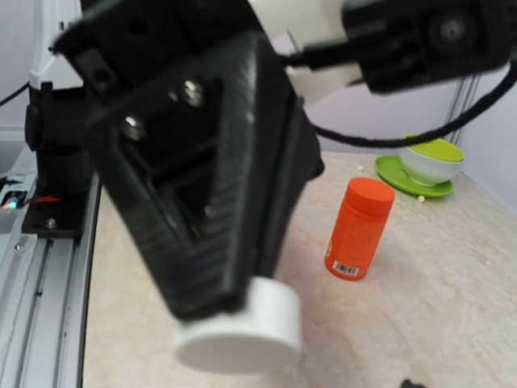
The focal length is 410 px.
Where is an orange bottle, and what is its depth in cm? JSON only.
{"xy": [368, 200], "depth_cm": 40.7}
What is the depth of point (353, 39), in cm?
12.1
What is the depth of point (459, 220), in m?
0.634
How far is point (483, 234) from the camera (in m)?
0.606
